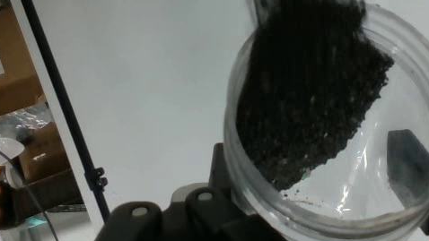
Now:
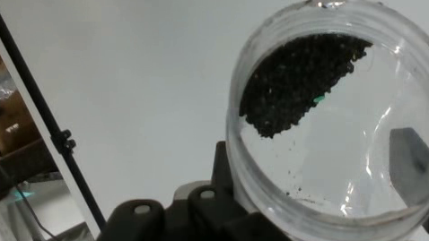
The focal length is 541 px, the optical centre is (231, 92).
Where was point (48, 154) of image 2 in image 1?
[75, 187]
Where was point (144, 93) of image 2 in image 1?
[176, 137]
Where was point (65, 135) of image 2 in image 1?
[98, 173]
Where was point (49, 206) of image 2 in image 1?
[61, 236]
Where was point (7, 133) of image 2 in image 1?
[34, 161]
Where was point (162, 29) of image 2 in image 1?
[200, 76]
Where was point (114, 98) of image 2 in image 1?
[146, 140]
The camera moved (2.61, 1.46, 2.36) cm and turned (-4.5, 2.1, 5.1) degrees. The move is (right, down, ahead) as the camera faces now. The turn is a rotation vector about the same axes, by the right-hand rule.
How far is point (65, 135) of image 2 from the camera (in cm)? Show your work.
In image 1: (98, 173)
Lens distortion: small
Corrected for the turn = (98, 173) rotated by (4.5, -2.1, -5.1) degrees = (84, 143)
Parallax in x = 84 − 65 = 19 px
Pixels from centre = 84 − 231 = -147 px
Depth = (focal length × move right − pixels from centre × move ahead) / parallax = (541 × 2.61 − (-147) × 2.36) / 19 = (1412.01 − (-346.92)) / 19 = 1758.93 / 19 = 92.6 cm
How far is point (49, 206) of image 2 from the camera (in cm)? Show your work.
In image 1: (61, 236)
Lens distortion: small
Corrected for the turn = (61, 236) rotated by (4.5, -2.1, -5.1) degrees = (54, 208)
Parallax in x = 54 − 49 = 5 px, too small to triangulate
Depth ≈ 372.4 cm
